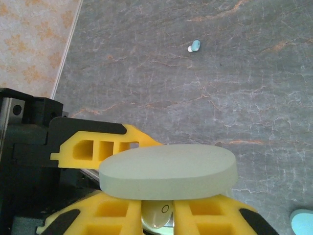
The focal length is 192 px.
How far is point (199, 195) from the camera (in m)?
0.066
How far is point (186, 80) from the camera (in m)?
0.397
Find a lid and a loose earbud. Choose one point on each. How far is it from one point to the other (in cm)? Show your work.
Lid: pixel (168, 171), depth ≈ 7.0 cm
Loose earbud: pixel (194, 46), depth ≈ 38.1 cm
Gap across the image ≈ 17.4 cm
Depth gap = 38.1 - 7.0 = 31.1 cm
Straight-line distance = √(gap across the image² + depth gap²) = √(17.4² + 31.1²) = 35.6 cm
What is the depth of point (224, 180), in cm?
6.8
